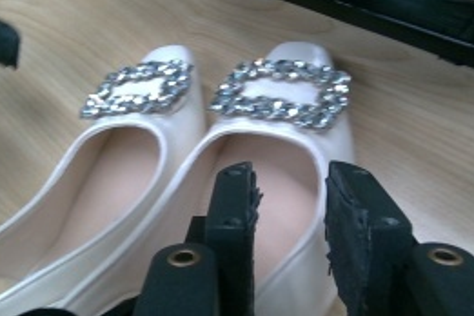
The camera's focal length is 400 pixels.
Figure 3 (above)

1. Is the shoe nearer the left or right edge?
Left.
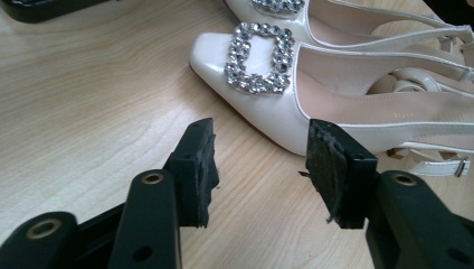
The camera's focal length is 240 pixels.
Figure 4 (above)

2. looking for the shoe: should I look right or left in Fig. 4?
Right.
